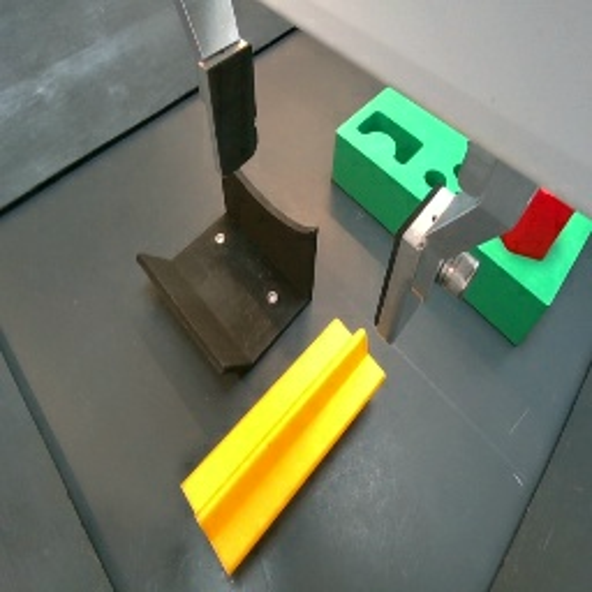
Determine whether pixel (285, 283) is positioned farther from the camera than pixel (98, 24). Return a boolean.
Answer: False
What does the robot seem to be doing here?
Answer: Fitting or assembling shaped parts
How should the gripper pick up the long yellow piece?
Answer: Grip across its narrow width, near the middle
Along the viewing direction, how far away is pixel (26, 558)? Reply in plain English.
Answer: From the viewpoint of this photo, pixel (26, 558) is 218 mm away.
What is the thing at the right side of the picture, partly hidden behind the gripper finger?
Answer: It's a green block with shaped cutouts in its top and a red piece on it.
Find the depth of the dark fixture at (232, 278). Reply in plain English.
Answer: The camera's distance to the dark fixture at (232, 278) comes out to 345 mm.
